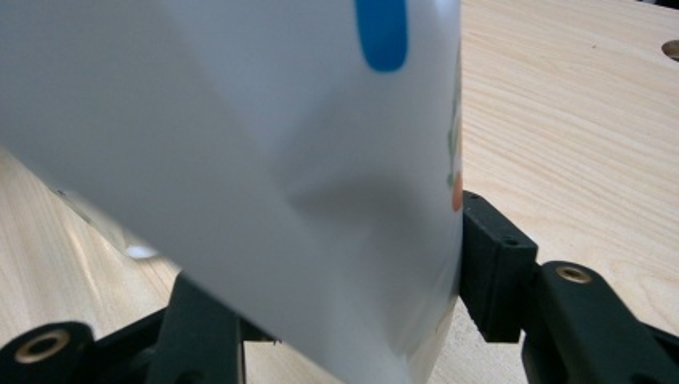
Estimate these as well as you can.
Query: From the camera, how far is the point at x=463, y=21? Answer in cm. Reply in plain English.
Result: The point at x=463, y=21 has a depth from the camera of 36.5 centimetres.
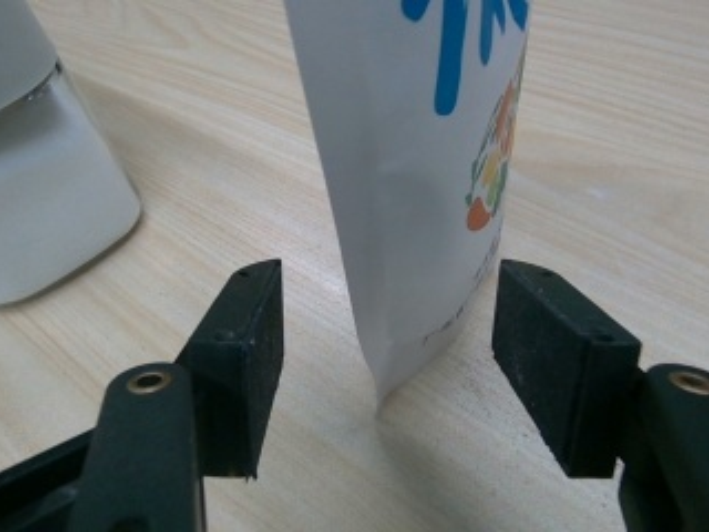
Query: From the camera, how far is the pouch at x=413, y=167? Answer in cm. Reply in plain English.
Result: The pouch at x=413, y=167 has a depth from the camera of 7.5 centimetres.
